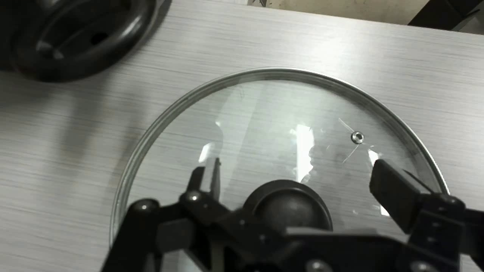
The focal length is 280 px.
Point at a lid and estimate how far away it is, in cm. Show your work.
Location: (291, 125)
Edge pixels: (132, 155), (427, 152)
Apparent size = sqrt((427 - 132)**2 + (155 - 152)**2) = 295 px
True size ~ 23.4 cm
Depth = focal length * true size / apparent size = 280 * 23.4 / 295 = 22.2 cm
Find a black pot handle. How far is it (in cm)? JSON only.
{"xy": [46, 69], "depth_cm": 13.3}
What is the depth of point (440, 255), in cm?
7.9
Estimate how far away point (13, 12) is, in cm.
16.0
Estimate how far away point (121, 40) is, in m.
0.139
